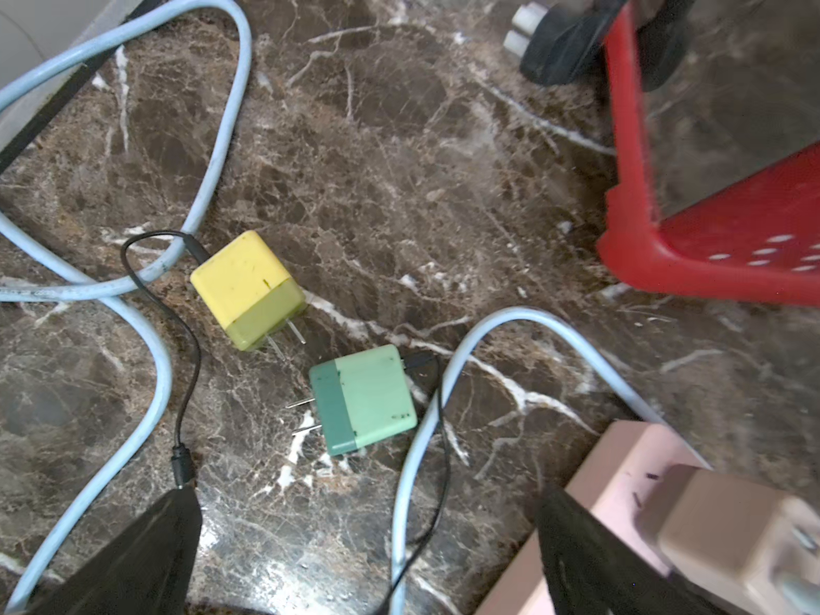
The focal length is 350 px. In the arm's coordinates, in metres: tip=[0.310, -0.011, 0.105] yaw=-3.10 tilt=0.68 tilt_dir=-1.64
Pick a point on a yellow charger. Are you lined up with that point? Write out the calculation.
Yellow charger: at (247, 289)
Going straight down, the gripper lands at: (349, 458)
Error right in the picture ~ -0.052 m
Error up in the picture ~ 0.076 m
Picture right, in the arm's axes = (cos(yaw), sin(yaw)) = (cos(-3.10), sin(-3.10)) = (-0.999, -0.042)
Picture up, in the arm's axes = (-sin(yaw), cos(yaw)) = (0.042, -0.999)
Move = error right * picture right + error up * picture up = -0.052 * (-0.999, -0.042) + 0.076 * (0.042, -0.999) = (0.055, -0.074) m
Goal = tip + move = (0.310, -0.011) + (0.055, -0.074) = (0.365, -0.085) m
Length of the move = sqrt(0.055**2 + (-0.074)**2) = 0.092 m
Lined up (within 0.02 m)? 0.092 >= 0.02, so no
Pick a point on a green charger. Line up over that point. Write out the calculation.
Green charger: at (363, 399)
Going straight down, the gripper lands at: (349, 458)
Error right in the picture ~ 0.006 m
Error up in the picture ~ 0.026 m
Picture right, in the arm's axes = (cos(yaw), sin(yaw)) = (cos(-3.10), sin(-3.10)) = (-0.999, -0.042)
Picture up, in the arm's axes = (-sin(yaw), cos(yaw)) = (0.042, -0.999)
Move = error right * picture right + error up * picture up = 0.006 * (-0.999, -0.042) + 0.026 * (0.042, -0.999) = (-0.005, -0.026) m
Goal = tip + move = (0.310, -0.011) + (-0.005, -0.026) = (0.305, -0.037) m
Length of the move = sqrt((-0.005)**2 + (-0.026)**2) = 0.026 m
Lined up to begin with (within 0.02 m)? 0.026 >= 0.02, so no
